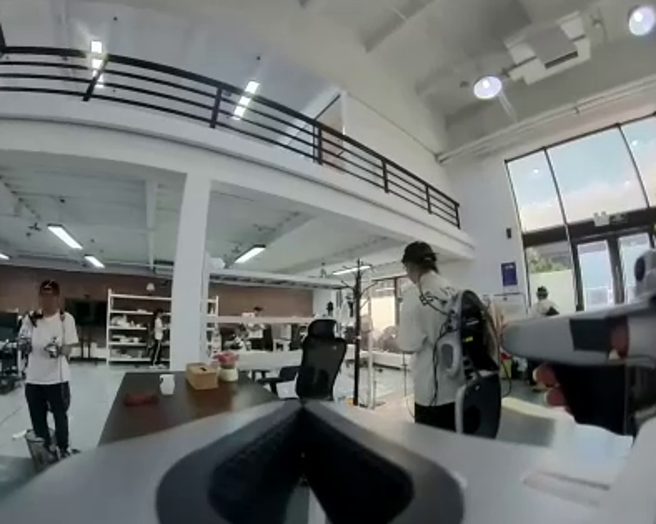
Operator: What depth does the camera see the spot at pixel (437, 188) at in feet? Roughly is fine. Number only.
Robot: 16
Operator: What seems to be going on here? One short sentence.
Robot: People wearing or carrying gear are standing around a workspace, possibly collecting robot data.
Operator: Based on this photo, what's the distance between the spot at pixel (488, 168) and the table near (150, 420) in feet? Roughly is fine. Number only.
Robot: 22
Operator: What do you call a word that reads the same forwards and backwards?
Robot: A palindrome
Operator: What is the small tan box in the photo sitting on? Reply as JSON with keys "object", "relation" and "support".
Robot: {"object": "small tan box", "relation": "on", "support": "dark brown table"}
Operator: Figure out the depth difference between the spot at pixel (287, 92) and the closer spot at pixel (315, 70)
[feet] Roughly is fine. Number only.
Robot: 4
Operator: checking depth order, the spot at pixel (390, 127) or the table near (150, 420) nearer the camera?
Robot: table near (150, 420)
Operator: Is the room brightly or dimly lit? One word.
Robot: Brightly
